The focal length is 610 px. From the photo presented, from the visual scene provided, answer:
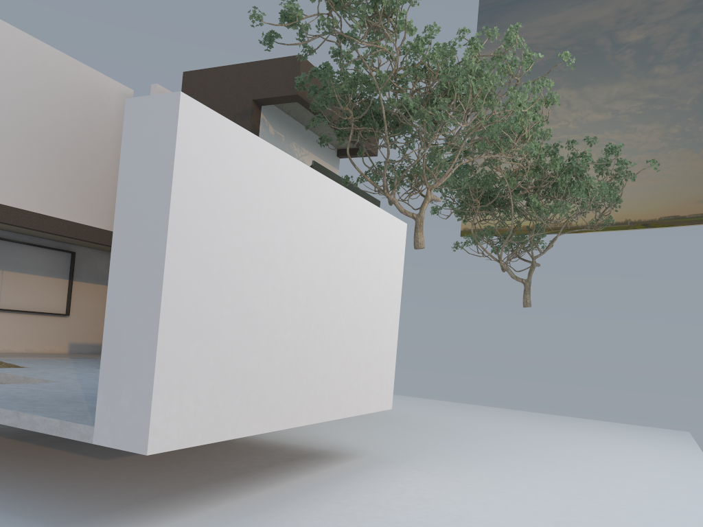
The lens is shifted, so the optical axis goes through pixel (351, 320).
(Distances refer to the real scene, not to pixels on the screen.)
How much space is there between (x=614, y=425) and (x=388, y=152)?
883cm

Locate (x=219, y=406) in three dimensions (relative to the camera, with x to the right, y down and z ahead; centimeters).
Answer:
(-98, 64, 450)

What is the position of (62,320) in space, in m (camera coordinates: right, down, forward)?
(-5.75, -0.01, 12.04)

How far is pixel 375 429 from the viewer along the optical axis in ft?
33.3

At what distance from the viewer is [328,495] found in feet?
18.8

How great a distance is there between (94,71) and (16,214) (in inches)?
193

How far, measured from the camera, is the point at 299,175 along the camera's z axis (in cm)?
531

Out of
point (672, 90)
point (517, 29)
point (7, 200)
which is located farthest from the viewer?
point (672, 90)

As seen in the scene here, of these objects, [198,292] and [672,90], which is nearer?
[198,292]

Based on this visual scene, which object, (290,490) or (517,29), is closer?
(290,490)

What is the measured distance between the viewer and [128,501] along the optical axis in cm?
500

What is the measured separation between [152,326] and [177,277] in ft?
1.19

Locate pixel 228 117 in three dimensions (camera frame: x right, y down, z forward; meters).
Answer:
(-2.35, -3.87, 11.54)

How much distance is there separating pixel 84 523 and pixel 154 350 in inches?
59.7

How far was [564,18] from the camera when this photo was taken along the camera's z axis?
20495 mm

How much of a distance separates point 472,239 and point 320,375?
1345 cm

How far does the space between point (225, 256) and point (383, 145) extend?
270 inches

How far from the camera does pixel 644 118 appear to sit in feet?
60.7

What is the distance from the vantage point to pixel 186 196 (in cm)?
404

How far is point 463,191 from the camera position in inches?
625

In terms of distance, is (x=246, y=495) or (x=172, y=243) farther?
(x=246, y=495)

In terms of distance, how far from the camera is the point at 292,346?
538 centimetres

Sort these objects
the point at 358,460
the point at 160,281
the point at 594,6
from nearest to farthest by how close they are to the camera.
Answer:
the point at 160,281
the point at 358,460
the point at 594,6
